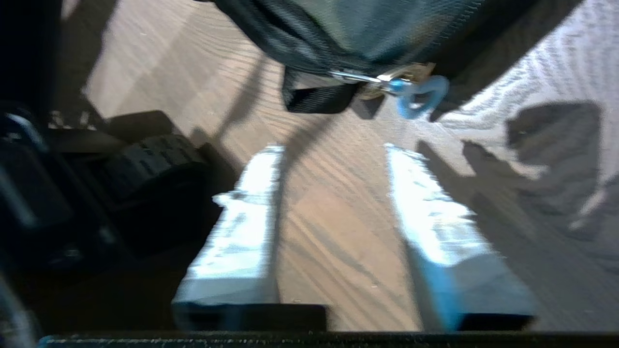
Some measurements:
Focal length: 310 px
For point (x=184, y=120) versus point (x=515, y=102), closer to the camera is point (x=515, y=102).
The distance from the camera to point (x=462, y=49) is 27 centimetres.
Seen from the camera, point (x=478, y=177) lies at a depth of 29 centimetres.
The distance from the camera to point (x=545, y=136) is 25 centimetres.
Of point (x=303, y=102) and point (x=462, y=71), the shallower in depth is point (x=303, y=102).
